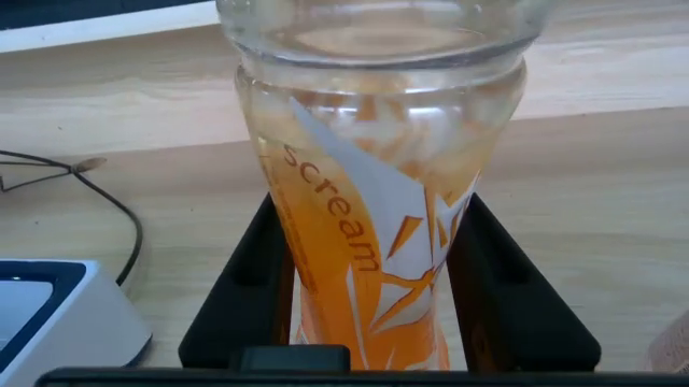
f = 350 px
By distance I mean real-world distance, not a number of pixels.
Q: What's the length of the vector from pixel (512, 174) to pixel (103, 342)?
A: 322 mm
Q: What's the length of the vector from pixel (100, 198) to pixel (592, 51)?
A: 555 mm
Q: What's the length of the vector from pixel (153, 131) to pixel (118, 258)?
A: 244 mm
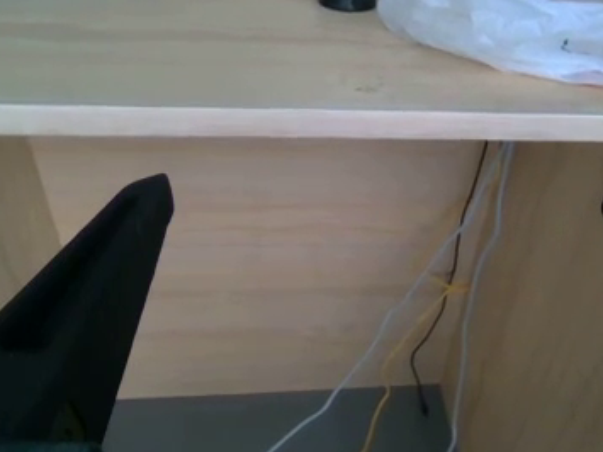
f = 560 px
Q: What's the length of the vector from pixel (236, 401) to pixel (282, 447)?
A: 142 mm
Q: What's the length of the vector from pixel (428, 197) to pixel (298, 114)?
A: 654 mm
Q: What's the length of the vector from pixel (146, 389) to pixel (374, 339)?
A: 518 mm
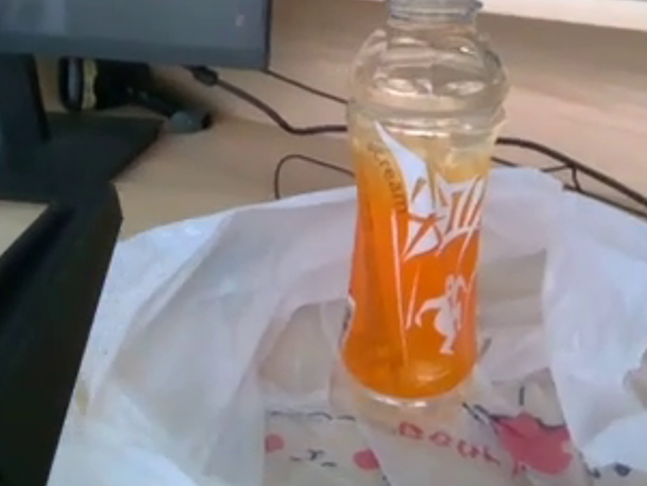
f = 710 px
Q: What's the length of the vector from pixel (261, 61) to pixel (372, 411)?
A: 304 mm
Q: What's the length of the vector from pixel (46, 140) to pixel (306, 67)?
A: 252 mm
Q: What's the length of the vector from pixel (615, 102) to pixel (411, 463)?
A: 364 mm
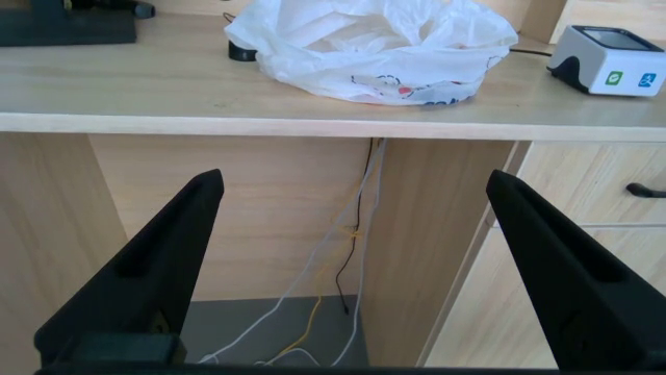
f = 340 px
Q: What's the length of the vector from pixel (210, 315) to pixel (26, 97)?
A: 989 mm
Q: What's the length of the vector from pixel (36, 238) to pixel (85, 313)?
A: 818 mm
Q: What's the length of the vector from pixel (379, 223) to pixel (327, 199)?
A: 166 mm
